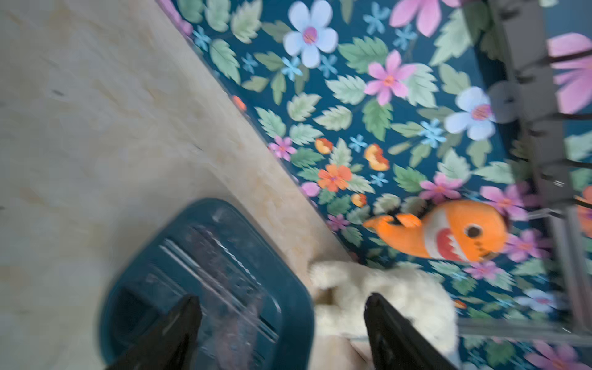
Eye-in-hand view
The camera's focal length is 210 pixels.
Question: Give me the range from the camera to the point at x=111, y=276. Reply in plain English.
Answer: 205 millimetres from the camera.

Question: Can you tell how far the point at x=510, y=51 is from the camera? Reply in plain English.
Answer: The point at x=510, y=51 sits about 255 millimetres away.

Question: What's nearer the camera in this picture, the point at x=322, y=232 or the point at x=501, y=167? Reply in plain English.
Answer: It's the point at x=501, y=167.

